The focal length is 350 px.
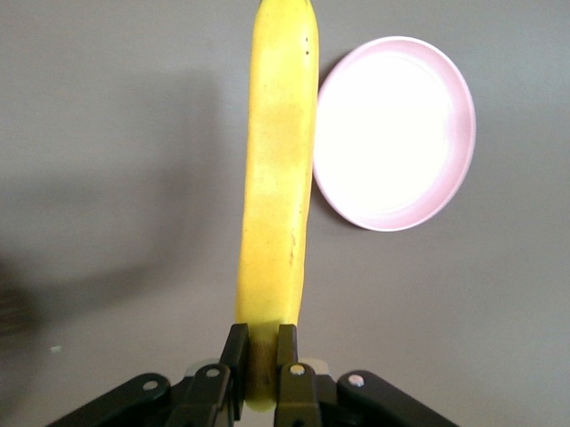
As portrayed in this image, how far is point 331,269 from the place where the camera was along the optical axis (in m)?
0.395

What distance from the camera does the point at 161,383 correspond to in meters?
0.110

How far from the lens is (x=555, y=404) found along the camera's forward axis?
57.7 cm

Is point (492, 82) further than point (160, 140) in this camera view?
Yes

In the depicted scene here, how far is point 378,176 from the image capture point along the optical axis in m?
0.381

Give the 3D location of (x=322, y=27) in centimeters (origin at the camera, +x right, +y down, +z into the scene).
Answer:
(3.6, -18.0, 33.9)

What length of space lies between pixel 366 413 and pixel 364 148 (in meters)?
0.304

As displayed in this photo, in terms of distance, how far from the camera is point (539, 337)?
0.532m

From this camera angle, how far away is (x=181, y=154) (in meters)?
0.322

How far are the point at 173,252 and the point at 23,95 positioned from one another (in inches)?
6.96

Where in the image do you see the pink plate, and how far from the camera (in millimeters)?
(397, 134), 378 millimeters

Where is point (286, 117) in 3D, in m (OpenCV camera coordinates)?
(0.001, -0.038, 0.137)

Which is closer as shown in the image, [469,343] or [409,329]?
[409,329]

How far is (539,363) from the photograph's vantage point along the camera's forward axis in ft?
1.784

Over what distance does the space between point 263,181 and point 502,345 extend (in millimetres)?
536

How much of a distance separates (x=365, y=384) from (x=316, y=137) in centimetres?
27.1

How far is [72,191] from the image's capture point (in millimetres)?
301

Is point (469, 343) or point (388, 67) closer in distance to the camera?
point (388, 67)

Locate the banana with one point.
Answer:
[276, 188]
